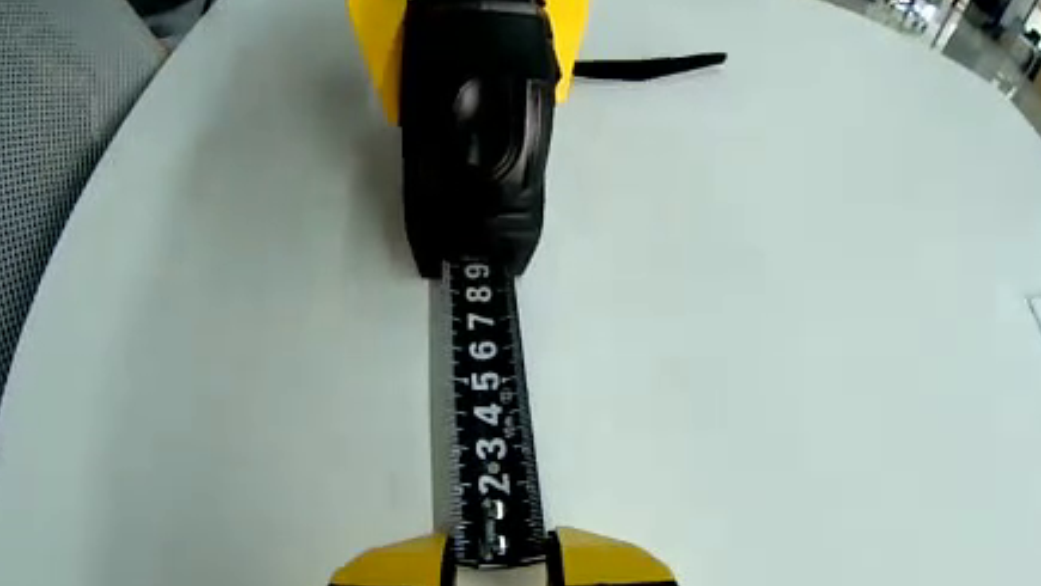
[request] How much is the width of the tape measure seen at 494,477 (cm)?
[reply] approximately 2.0 cm
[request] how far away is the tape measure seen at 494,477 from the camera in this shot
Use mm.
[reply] approximately 123 mm
